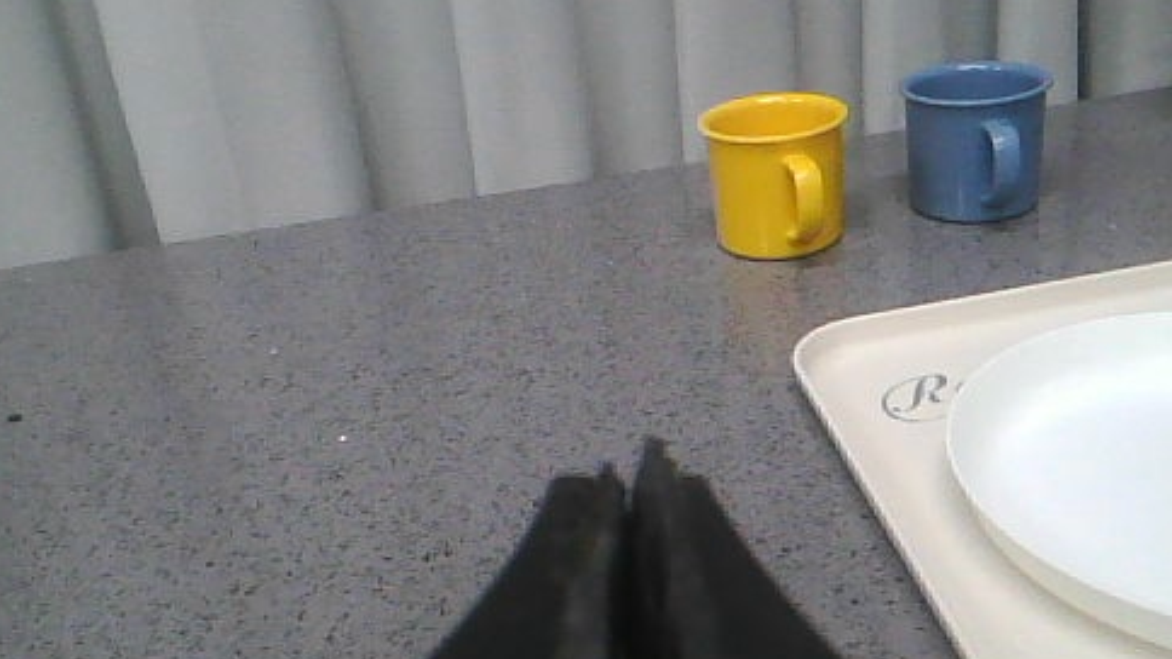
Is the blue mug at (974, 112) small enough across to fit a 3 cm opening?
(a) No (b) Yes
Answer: a
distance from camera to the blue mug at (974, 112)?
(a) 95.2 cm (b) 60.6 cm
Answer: b
